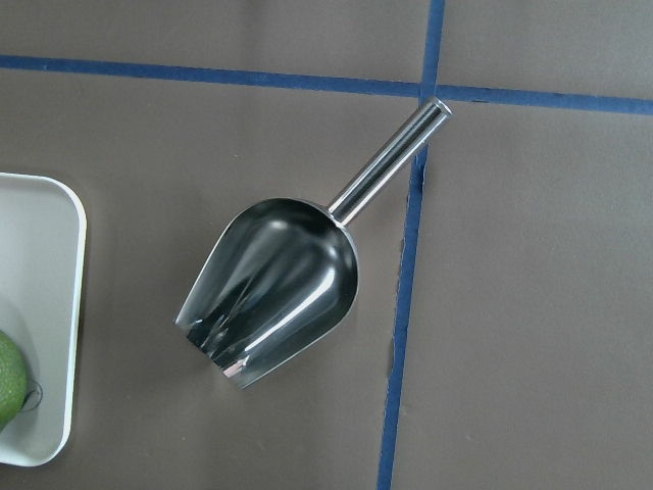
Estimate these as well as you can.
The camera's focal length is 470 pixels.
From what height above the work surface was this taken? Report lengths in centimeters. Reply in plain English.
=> The camera is at 34.3 centimetres.
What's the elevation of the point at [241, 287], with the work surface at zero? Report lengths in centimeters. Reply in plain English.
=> It's 2.9 centimetres up.
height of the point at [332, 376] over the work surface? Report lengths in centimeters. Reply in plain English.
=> Its height is 0.0 centimetres.
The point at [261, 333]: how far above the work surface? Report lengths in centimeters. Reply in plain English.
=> Its height is 2.6 centimetres.
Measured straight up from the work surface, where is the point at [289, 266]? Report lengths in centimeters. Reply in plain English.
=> Its height is 3.2 centimetres.
